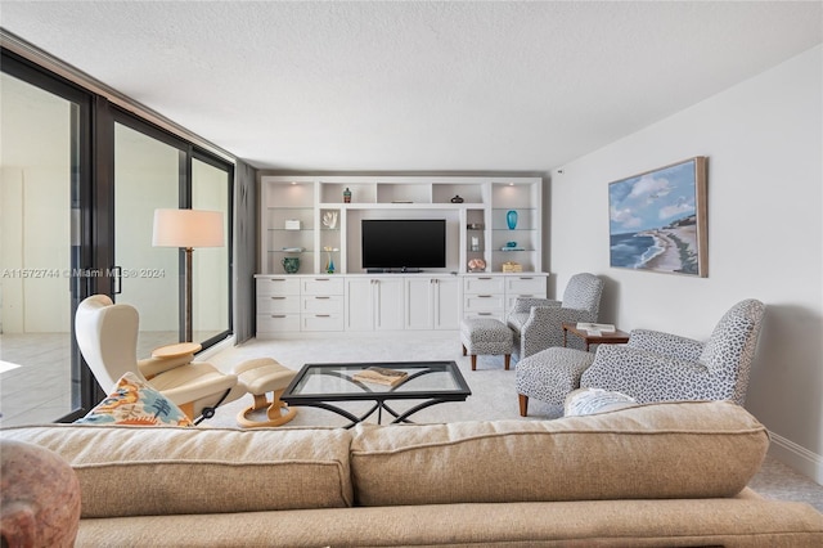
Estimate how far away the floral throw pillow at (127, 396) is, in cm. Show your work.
Endpoints: (75, 421), (194, 424)
Physical size ≈ 35.2 cm
Apparent size = sqrt((194 - 75)^2 + (424 - 421)^2) = 119 px
Focal length ≈ 410 px
Distance from the camera = focal length * physical size / apparent size = 410 * 35.2 / 119 = 121.3 cm
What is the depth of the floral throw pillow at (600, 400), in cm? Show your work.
Endpoints: (563, 409), (636, 400)
Physical size ≈ 23.3 cm
Apparent size = sqrt((636 - 563)^2 + (409 - 400)^2) = 74 px
Distance from the camera = focal length * physical size / apparent size = 410 * 23.3 / 74 = 129.1 cm
